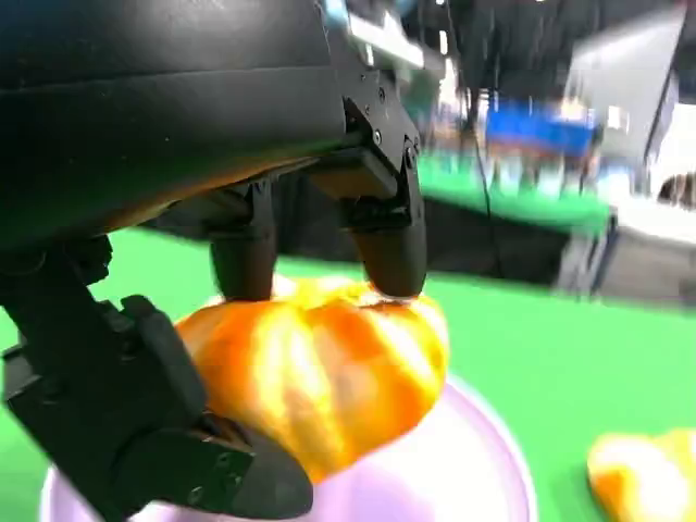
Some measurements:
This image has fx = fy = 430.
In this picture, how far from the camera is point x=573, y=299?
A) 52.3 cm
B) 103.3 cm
A)

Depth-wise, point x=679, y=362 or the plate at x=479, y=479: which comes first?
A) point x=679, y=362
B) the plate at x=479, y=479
B)

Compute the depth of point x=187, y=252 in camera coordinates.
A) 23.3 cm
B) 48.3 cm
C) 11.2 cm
B)

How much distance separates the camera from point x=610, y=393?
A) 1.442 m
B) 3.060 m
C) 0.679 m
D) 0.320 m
D)

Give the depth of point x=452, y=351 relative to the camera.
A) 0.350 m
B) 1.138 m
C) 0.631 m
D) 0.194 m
A)

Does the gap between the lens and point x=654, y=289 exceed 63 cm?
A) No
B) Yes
B)

